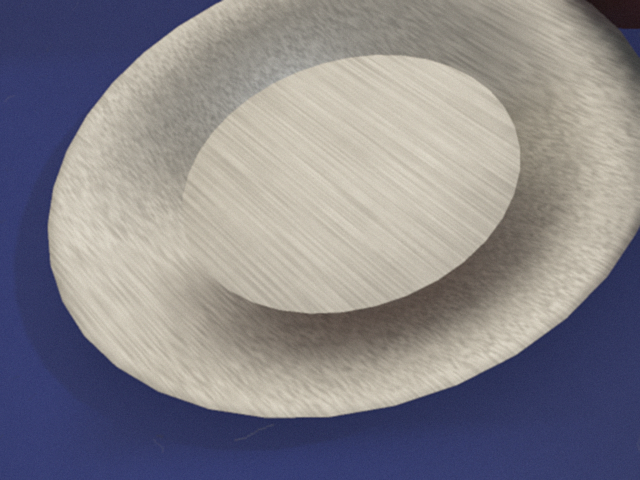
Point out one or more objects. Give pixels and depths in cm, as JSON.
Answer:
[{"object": "plate", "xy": [348, 197], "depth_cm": 38.7}]

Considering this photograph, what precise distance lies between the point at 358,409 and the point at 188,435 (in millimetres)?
62

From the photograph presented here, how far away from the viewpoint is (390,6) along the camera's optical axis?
17.26 inches

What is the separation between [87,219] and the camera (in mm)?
396

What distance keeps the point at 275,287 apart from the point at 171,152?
8.4cm

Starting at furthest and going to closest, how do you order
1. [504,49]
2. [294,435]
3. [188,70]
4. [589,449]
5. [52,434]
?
[188,70], [504,49], [52,434], [294,435], [589,449]

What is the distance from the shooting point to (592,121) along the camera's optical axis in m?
0.37

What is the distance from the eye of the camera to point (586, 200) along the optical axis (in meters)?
0.35

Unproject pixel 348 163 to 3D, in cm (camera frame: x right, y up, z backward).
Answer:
(1.1, 2.8, -39.8)

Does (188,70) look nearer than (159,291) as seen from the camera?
No

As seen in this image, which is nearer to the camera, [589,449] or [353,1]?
[589,449]

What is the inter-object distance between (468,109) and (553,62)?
0.116ft

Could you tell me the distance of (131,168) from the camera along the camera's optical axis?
41.4cm

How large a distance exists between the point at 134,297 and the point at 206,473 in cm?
7.0

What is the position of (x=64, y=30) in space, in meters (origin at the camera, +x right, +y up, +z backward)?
(-0.120, 0.098, -0.503)

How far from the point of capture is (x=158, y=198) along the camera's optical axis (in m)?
0.41

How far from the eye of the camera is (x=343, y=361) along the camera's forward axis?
0.33 meters

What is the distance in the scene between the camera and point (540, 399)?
0.32 metres
